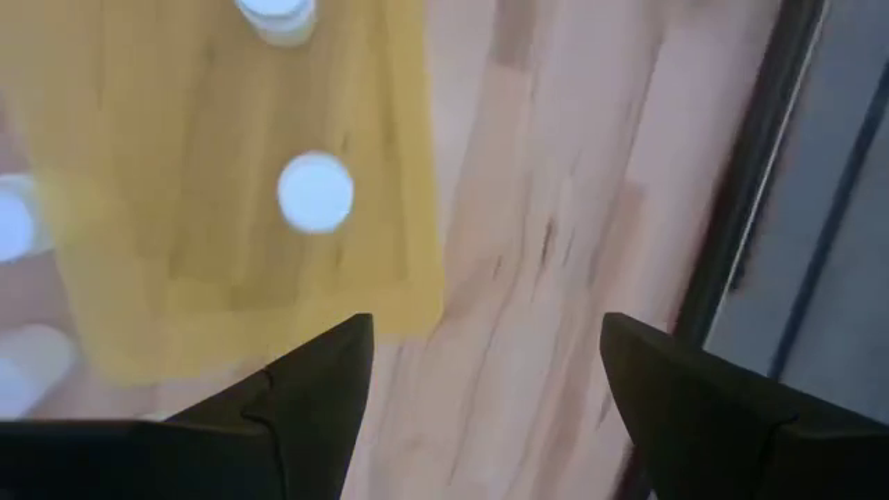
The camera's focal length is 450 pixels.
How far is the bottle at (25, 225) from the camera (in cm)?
20.5
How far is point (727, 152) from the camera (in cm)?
36.9
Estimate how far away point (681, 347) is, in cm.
8.4
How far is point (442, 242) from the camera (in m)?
0.33
